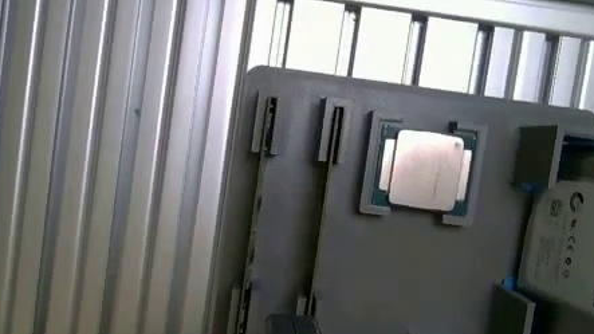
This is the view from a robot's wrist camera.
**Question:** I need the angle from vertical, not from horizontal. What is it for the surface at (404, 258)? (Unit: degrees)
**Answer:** 89

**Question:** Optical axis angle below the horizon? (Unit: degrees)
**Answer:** 84

